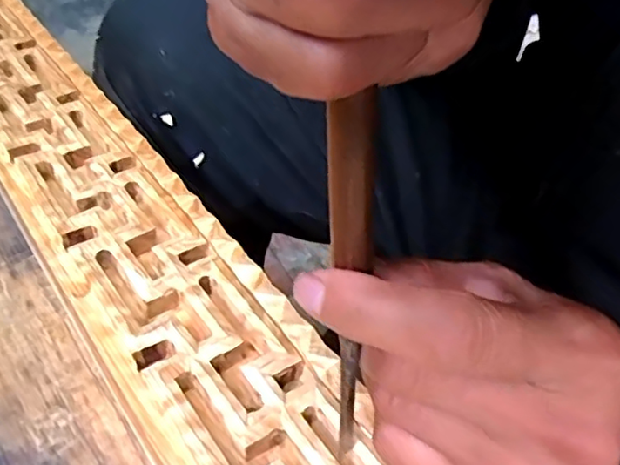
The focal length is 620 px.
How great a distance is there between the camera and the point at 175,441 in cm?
23.6

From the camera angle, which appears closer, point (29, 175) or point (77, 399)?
point (77, 399)

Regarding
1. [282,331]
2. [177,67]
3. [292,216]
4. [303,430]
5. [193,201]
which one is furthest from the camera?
[292,216]

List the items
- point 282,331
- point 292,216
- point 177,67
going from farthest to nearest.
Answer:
1. point 292,216
2. point 177,67
3. point 282,331

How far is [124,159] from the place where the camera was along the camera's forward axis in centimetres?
35.0

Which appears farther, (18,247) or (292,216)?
(292,216)

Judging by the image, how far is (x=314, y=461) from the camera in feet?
0.768

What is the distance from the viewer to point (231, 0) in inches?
6.06

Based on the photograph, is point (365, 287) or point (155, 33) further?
point (155, 33)

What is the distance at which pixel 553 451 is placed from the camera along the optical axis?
18.7 cm

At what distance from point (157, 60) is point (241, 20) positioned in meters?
0.225

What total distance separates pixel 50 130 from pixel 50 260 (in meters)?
0.119

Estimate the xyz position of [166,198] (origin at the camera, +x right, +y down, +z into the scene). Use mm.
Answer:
(-76, -18, 327)

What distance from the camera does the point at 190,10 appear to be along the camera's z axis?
369mm

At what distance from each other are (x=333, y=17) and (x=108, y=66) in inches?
11.37

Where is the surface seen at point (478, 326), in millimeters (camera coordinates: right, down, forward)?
(45, 25, 169)

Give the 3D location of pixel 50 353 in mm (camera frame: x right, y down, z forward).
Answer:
(-121, 56, 289)

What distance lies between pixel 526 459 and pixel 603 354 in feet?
0.125

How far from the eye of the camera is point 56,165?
339 millimetres

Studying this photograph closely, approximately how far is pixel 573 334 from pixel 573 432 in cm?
2.8

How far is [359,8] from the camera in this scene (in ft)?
0.422

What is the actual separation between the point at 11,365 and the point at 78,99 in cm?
18.0

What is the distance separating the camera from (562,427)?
0.186 meters
